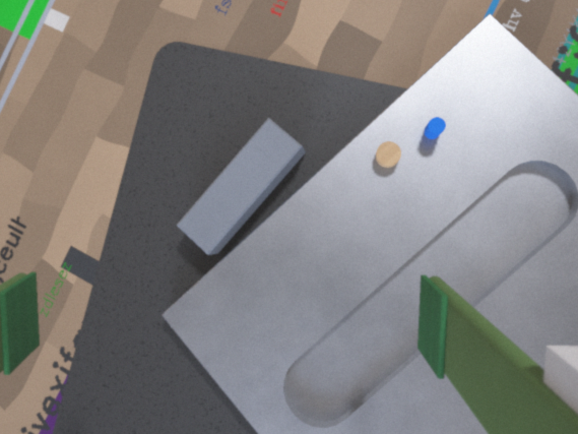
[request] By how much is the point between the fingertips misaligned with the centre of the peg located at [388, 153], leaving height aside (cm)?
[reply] 7.3
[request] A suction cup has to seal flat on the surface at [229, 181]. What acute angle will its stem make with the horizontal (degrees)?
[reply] 90
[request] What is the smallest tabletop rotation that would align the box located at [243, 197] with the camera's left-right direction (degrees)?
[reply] 49
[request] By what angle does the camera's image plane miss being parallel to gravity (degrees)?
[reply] 83
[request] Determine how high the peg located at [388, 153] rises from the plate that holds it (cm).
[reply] 0.6
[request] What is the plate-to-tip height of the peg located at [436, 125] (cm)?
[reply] 1.2
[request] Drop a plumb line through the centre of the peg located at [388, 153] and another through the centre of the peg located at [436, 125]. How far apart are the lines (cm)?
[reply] 2.0
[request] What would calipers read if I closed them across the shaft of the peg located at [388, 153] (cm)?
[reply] 1.0
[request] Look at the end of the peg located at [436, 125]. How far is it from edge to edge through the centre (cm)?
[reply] 0.7
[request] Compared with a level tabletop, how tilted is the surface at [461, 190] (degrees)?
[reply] 0
